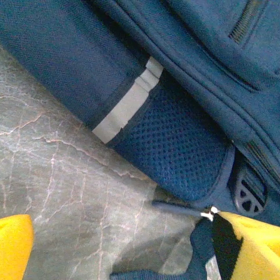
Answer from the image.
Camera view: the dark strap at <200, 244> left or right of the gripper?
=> I'm going with right.
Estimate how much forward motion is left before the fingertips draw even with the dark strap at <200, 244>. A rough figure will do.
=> Looks like 0.04 m.
